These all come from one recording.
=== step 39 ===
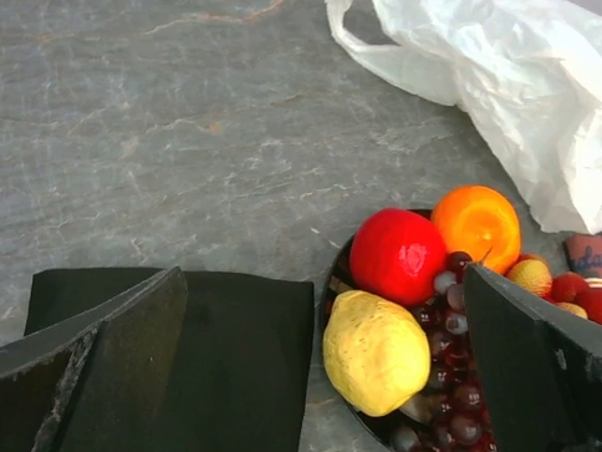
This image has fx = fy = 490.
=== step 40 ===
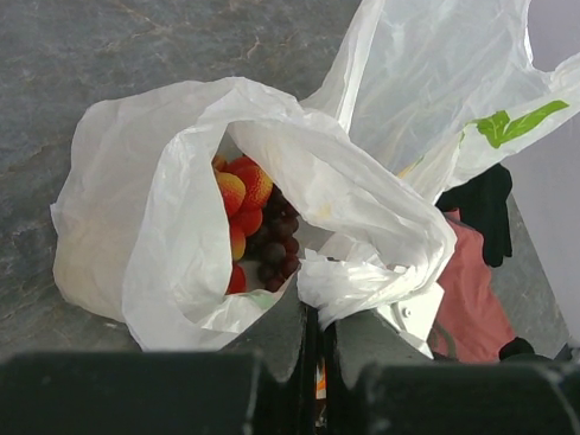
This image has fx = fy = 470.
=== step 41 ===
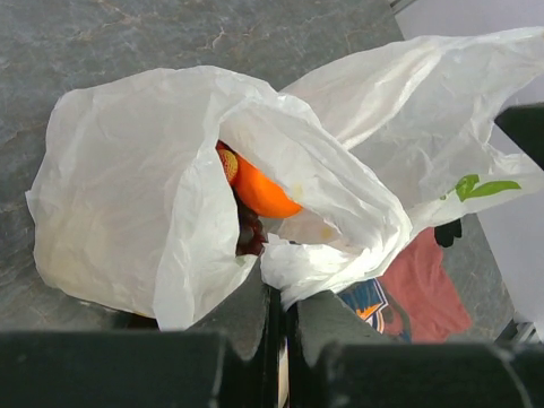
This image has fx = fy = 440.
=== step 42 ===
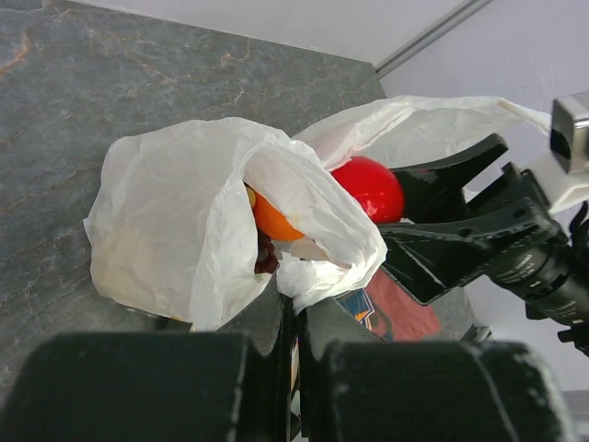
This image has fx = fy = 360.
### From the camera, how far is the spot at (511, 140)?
79.7 centimeters

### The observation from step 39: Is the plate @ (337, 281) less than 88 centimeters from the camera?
yep

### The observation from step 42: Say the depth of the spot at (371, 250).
14.1 centimeters

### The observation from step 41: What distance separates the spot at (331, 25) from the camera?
73.9 centimeters

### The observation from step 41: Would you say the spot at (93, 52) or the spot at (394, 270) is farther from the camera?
the spot at (394, 270)

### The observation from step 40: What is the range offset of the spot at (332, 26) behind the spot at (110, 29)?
21.3 centimeters

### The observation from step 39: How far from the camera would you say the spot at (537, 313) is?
10.3 centimeters

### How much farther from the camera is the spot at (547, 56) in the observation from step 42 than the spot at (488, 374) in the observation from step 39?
60.2 centimeters

